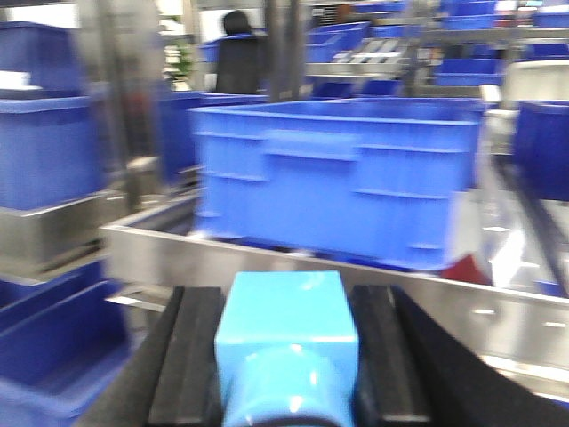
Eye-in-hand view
- Work out whether the surface at 96,160 or the blue bin at 338,178 is the more distant one.
Options: the blue bin at 338,178 | the surface at 96,160
- the surface at 96,160
- How far off is the block at 284,325 from whoever took this picture?
Options: 10.0 centimetres | 17.2 centimetres | 5.9 centimetres
- 10.0 centimetres
- How far is the surface at 516,307 from where the picture was taken?
Options: 22.2 centimetres | 43.4 centimetres
- 43.4 centimetres
